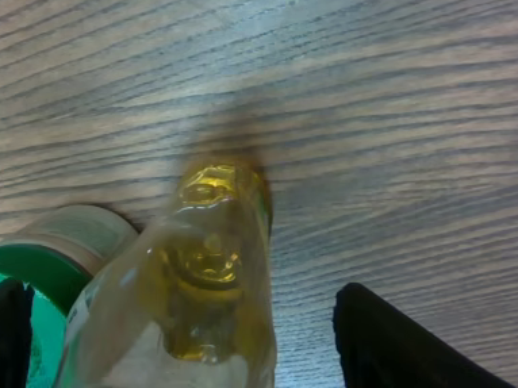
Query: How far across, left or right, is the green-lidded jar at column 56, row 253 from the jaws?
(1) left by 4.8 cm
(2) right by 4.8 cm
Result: 1
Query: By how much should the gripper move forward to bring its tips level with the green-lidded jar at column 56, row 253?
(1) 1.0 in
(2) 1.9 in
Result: 2
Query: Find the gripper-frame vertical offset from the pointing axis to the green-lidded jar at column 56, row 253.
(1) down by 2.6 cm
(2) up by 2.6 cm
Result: 1
